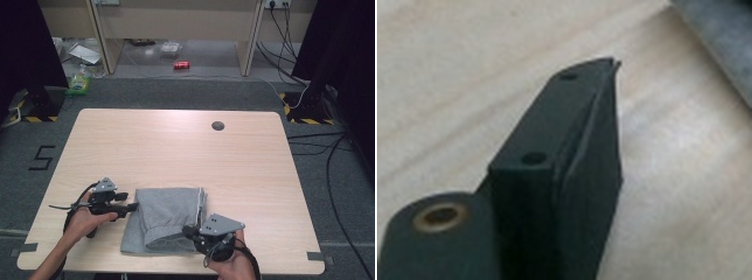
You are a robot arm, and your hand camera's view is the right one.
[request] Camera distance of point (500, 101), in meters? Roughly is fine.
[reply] 0.12
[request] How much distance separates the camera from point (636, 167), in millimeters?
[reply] 115
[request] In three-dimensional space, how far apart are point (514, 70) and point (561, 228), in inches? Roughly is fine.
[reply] 2
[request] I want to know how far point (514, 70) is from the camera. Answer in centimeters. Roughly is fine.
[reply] 12
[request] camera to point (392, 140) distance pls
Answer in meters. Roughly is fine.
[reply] 0.12
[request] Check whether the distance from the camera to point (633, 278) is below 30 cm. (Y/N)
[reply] Y
